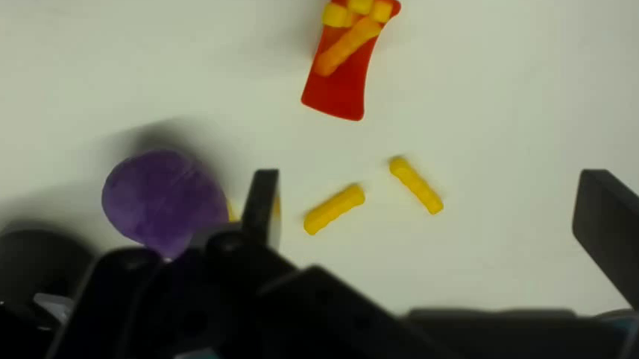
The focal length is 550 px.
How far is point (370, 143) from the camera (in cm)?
39.8
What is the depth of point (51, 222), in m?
0.42
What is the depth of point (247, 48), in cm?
36.7
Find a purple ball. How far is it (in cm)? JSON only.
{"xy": [164, 199], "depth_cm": 35.0}
